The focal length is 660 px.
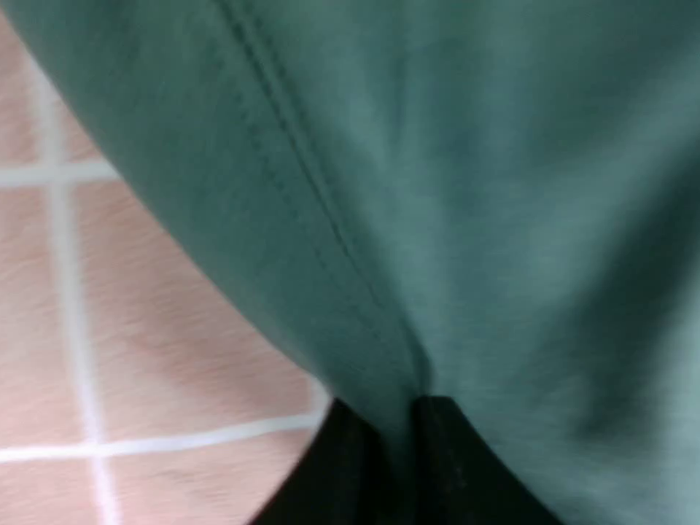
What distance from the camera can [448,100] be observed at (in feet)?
0.329

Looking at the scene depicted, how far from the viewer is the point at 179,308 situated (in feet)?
0.372

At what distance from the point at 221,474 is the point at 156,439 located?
1.4cm

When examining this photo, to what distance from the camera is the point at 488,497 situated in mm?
80

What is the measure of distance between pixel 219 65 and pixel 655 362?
9.0 centimetres

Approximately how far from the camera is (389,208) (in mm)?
104

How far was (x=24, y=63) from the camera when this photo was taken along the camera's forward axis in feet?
0.324

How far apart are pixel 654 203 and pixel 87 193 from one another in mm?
92

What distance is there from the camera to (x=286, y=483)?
0.281ft

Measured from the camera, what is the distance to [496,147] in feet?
0.337

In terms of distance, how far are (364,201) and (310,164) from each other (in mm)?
10

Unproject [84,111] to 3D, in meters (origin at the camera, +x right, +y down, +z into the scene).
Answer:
(-0.038, -0.022, 0.097)

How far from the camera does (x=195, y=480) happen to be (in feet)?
0.412

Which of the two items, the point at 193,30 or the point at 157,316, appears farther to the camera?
the point at 157,316

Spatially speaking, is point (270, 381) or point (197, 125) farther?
point (270, 381)

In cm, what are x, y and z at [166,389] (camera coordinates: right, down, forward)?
(-3.3, 2.3, 11.9)

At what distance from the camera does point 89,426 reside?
4.70 inches

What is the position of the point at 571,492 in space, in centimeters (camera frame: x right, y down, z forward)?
(4.4, 4.6, 12.9)

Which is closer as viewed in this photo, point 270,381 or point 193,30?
point 193,30

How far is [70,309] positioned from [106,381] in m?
0.015

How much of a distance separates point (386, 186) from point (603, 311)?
0.151 feet
